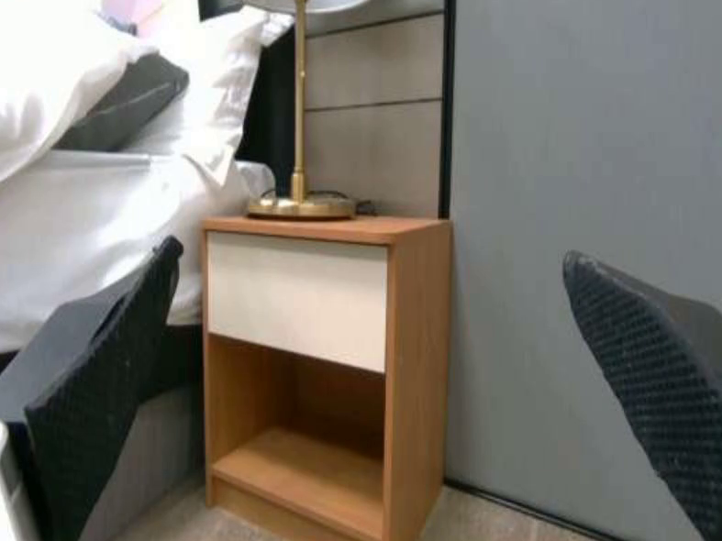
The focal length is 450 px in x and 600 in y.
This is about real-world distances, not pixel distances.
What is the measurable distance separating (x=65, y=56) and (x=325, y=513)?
26.02 inches

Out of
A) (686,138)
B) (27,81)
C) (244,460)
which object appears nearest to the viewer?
(27,81)

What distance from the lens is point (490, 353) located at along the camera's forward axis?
2.910ft

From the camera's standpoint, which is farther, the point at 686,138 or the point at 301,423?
the point at 301,423

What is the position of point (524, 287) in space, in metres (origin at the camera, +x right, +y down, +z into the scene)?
(0.301, 0.024, 0.846)

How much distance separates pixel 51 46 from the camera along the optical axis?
62.1cm

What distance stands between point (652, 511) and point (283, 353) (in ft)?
2.407

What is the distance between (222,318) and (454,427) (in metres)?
0.499

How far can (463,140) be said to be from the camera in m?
0.878

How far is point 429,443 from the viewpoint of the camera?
84.5 cm

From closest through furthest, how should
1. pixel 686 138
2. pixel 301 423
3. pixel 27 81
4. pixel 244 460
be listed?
pixel 27 81 < pixel 686 138 < pixel 244 460 < pixel 301 423

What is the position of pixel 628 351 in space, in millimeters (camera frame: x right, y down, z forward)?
(58, 13, 99)

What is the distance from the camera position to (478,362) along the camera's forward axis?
2.957ft

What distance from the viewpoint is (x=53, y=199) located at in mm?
614

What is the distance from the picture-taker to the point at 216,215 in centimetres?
84.3

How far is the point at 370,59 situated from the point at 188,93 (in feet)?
1.249

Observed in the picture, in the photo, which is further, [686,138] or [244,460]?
[244,460]

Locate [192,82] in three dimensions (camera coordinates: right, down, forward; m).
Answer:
(-0.349, -0.290, 0.903)

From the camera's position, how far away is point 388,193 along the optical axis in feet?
3.149

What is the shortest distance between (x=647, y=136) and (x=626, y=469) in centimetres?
42.0

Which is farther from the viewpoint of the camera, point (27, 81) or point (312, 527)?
point (312, 527)

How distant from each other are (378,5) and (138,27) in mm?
693

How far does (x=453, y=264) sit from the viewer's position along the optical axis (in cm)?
90.8
